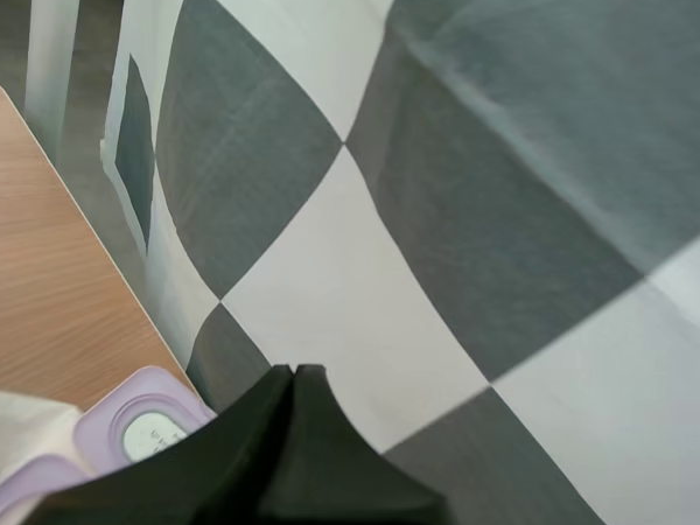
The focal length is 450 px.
What's the camera's distance to the lid at (148, 426)? [mm]
=> 266mm.
Estimate the camera's range to the surface at (49, 385). [mm]
=> 315mm.
Depth reading at the surface at (212, 81)? [mm]
=> 305mm.
Can you tell if the surface at (610, 158) is closer to the camera than the surface at (1, 385)? True or false?
=> True.
